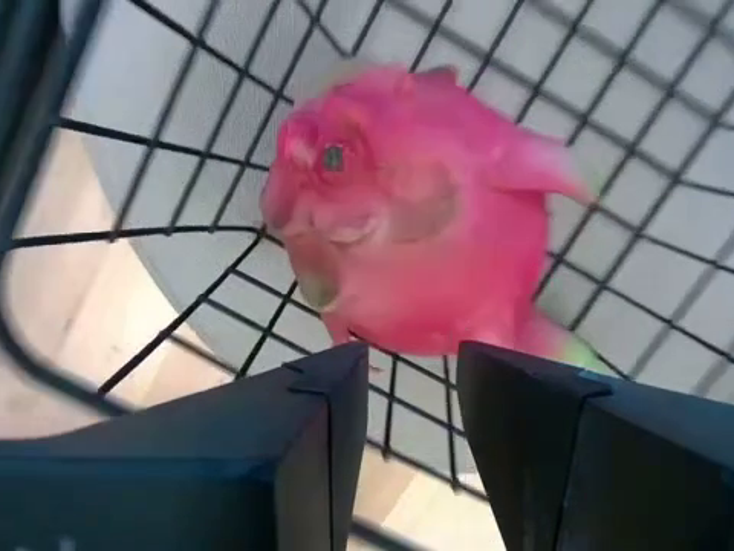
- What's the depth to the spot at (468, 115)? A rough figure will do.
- Approximately 14 centimetres.
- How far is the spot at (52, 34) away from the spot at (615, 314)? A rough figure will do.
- Approximately 28 centimetres.
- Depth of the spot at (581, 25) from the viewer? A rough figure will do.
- Depth: 21 centimetres.
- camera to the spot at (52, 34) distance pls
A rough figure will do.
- About 21 centimetres from the camera.
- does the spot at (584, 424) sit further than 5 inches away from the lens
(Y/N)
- N
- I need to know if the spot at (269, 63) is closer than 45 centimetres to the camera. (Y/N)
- Y
